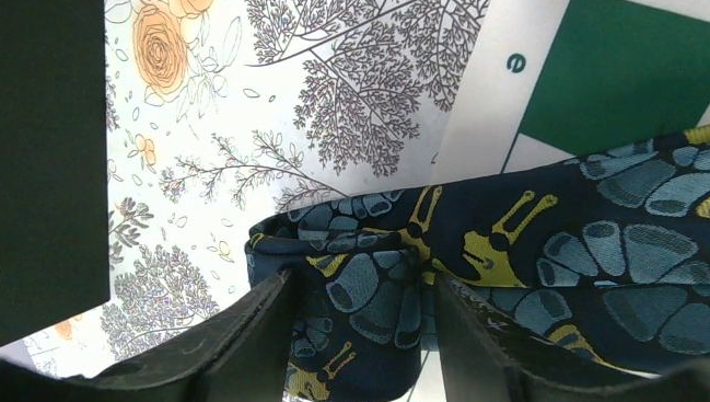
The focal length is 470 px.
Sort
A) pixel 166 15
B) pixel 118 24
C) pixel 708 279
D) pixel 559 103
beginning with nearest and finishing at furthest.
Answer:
pixel 708 279 < pixel 559 103 < pixel 166 15 < pixel 118 24

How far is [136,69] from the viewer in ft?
0.75

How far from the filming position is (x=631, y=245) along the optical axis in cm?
10.6

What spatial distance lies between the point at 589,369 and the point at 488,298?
0.07 m

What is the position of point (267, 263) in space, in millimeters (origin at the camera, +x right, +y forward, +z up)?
(-28, 150, -20)

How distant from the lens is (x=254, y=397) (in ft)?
0.30

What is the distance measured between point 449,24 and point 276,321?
0.09 metres

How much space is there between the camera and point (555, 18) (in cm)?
11.5

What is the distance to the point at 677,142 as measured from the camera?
101 mm

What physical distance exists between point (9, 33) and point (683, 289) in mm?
258

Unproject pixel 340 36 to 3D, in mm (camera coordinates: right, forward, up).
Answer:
(-4, 155, 53)

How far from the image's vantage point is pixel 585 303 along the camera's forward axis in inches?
4.74

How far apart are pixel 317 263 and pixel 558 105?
78 millimetres

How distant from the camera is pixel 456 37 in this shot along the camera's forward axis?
13.2 cm

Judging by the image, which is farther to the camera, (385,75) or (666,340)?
(385,75)

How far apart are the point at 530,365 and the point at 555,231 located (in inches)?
1.98

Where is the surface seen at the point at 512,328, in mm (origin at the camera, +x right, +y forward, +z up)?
(32, 94, -26)

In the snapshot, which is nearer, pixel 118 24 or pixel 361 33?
pixel 361 33

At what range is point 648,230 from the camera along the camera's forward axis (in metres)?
0.10

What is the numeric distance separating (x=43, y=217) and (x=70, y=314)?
0.07 m

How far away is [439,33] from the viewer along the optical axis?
0.14 metres

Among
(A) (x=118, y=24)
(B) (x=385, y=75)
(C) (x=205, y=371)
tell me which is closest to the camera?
(C) (x=205, y=371)

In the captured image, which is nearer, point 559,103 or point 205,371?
point 205,371
